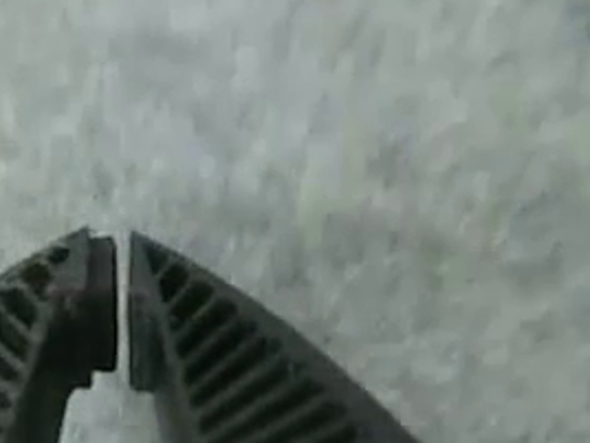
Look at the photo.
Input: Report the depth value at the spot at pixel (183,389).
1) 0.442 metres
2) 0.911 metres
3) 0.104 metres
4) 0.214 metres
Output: 3) 0.104 metres
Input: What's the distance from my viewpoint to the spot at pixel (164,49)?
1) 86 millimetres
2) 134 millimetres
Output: 2) 134 millimetres
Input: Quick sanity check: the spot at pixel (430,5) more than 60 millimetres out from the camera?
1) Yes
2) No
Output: 1) Yes
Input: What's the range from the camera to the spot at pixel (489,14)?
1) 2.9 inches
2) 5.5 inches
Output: 2) 5.5 inches
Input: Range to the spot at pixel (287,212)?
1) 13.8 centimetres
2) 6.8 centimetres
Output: 1) 13.8 centimetres
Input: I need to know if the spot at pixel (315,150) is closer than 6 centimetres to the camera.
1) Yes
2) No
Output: 2) No
